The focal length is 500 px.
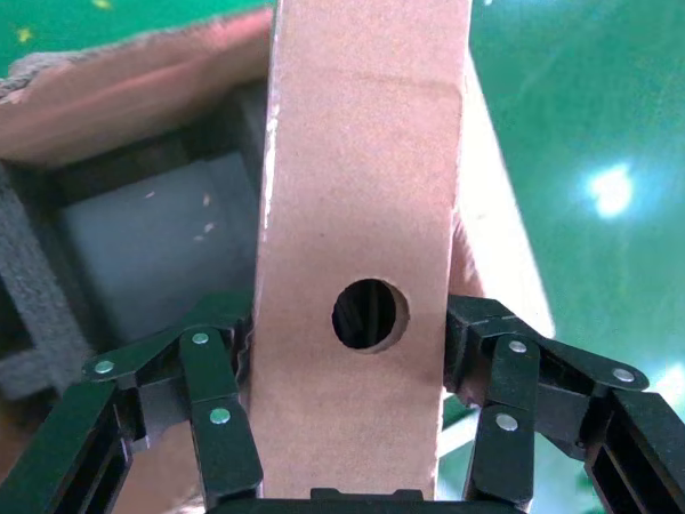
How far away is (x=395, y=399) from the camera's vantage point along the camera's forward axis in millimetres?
129

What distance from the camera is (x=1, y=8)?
425 millimetres

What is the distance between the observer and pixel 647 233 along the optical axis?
0.64 metres

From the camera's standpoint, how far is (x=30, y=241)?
41.2 centimetres

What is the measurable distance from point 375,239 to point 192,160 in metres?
0.45

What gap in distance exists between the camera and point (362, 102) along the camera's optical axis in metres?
0.13

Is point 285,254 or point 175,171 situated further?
point 175,171

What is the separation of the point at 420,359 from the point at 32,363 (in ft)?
1.39

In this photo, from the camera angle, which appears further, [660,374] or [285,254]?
[660,374]

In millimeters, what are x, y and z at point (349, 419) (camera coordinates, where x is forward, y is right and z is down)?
(127, 2, 42)

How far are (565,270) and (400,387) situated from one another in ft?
1.79

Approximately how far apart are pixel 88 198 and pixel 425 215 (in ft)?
1.59

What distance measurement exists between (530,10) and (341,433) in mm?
569

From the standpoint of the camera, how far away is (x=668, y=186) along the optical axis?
0.64 metres

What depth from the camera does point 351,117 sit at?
127mm

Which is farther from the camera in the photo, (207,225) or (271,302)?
(207,225)

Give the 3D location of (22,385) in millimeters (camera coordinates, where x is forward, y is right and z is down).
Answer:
(425, -287, 115)

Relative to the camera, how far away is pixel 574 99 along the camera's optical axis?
587 millimetres

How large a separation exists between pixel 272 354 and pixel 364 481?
0.04m

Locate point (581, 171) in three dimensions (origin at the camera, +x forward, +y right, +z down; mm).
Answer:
(602, 280, -100)

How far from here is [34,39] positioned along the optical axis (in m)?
0.44
